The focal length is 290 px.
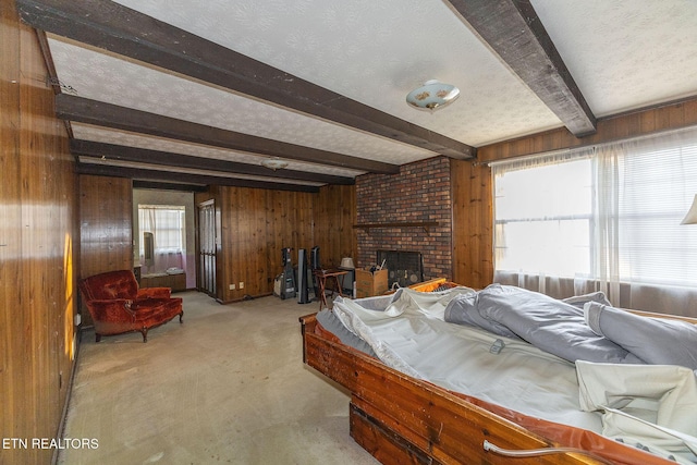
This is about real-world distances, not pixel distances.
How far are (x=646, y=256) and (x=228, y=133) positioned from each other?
4.24 m

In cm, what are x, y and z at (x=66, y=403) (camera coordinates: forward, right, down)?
(223, -219, 133)

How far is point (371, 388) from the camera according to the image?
59.3 inches

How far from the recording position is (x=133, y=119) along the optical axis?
246 cm

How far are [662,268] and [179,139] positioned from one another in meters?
4.64

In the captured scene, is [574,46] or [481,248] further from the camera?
[481,248]

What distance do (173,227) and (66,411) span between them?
5.14 metres

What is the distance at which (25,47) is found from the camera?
132 centimetres

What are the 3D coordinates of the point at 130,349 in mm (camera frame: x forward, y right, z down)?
(3396, -2581, 1377)

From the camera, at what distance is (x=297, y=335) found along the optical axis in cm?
372

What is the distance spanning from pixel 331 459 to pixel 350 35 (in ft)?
8.00

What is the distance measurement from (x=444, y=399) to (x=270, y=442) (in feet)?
4.30

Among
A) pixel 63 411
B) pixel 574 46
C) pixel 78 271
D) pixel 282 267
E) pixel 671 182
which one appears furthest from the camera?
pixel 282 267

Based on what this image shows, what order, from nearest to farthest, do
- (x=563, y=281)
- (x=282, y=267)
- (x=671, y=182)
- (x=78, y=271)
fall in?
1. (x=671, y=182)
2. (x=563, y=281)
3. (x=78, y=271)
4. (x=282, y=267)

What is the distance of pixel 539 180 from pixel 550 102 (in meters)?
1.40

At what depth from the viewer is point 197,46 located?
60.2 inches

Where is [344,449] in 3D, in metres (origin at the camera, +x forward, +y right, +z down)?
(1.79, -0.02, 1.35)

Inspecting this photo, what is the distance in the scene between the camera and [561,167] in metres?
3.20

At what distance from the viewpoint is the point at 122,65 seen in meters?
1.84

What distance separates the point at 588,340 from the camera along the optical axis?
1407mm

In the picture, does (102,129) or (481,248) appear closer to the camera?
(102,129)

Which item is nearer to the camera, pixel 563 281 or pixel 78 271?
pixel 563 281

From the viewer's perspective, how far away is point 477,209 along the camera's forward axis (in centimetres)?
390
